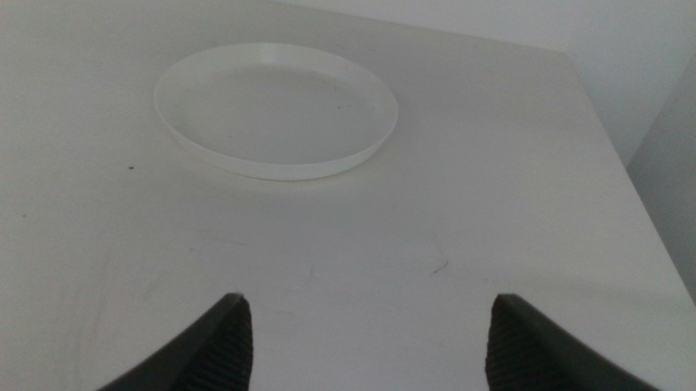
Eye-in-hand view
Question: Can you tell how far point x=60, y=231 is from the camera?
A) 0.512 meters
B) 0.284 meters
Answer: B

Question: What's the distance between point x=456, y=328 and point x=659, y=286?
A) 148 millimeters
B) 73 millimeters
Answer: A

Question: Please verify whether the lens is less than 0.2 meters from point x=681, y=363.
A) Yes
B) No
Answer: B

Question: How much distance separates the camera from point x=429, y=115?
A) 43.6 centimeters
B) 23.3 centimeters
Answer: A

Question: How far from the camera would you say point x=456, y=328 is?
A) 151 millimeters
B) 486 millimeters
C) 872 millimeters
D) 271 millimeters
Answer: D

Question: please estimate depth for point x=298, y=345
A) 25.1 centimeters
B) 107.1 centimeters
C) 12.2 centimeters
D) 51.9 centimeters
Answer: A

